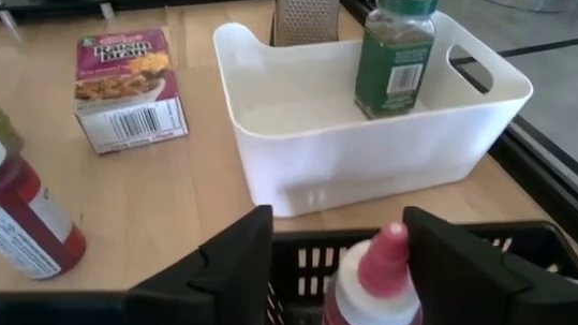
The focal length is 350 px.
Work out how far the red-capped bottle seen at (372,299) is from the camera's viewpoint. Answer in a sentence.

The range from the camera to the red-capped bottle seen at (372,299) is 0.10 meters.

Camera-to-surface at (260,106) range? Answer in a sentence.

The distance between the camera and the surface at (260,106) comes out to 0.32 meters.

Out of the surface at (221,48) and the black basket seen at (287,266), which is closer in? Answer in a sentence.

Comparing the surface at (221,48) and the black basket seen at (287,266), the smaller distance from the camera belongs to the black basket seen at (287,266).

